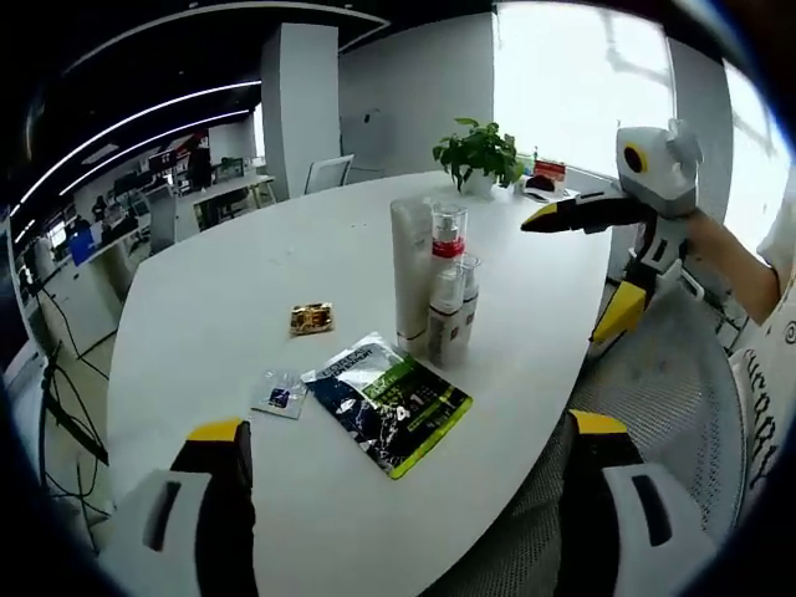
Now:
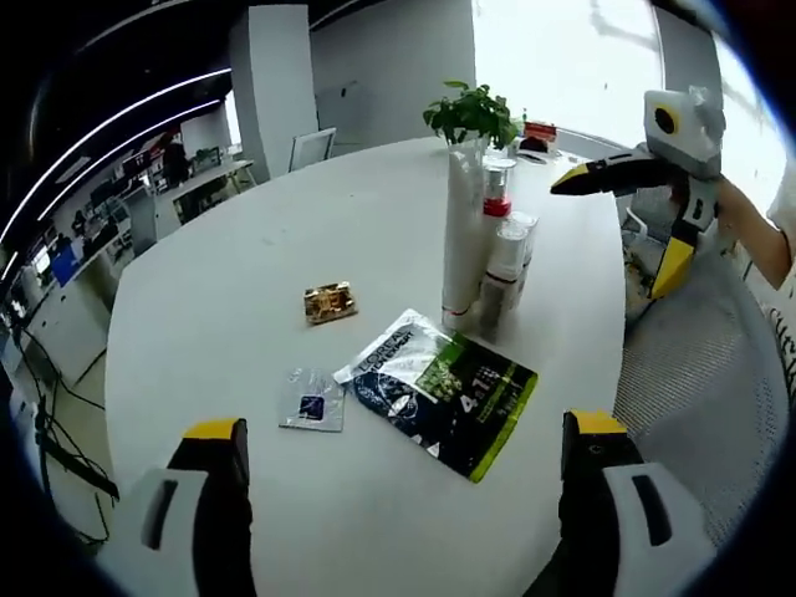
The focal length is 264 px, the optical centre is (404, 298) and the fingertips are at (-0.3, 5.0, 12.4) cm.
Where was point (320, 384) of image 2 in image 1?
[290, 381]
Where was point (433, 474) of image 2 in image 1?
[361, 465]
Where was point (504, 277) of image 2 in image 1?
[443, 311]
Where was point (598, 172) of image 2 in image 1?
[568, 210]
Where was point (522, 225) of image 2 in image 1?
[463, 266]
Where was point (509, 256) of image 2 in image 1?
[446, 293]
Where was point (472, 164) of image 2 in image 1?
[417, 213]
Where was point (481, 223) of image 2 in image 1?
[429, 263]
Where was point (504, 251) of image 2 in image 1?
[442, 288]
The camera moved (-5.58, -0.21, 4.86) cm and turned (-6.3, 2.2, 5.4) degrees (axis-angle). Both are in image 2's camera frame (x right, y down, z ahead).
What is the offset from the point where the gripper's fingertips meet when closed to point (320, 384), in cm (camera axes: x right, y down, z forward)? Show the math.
Match in image 1: (290, 381)
Lens distortion: too large to triangulate
Depth by eye ≈ 23.2 cm
Right of the camera ≈ -8.0 cm
Down from the camera ≈ 8.2 cm
Offset = (right, down, depth) - fingertips = (-8.0, 8.2, 23.2) - (-0.3, 5.0, 12.4) = (-7.7, 3.2, 10.8) cm
If I closed now, would that point be between the fingertips? no
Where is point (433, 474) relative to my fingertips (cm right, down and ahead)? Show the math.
Match in image 1: (361, 465)
Lens distortion: too large to triangulate
Depth by eye ≈ 16.7 cm
Right of the camera ≈ 2.2 cm
Down from the camera ≈ 13.4 cm
Offset = (right, down, depth) - fingertips = (2.2, 13.4, 16.7) - (-0.3, 5.0, 12.4) = (2.5, 8.4, 4.3) cm
If I closed now, would that point be between the fingertips? no
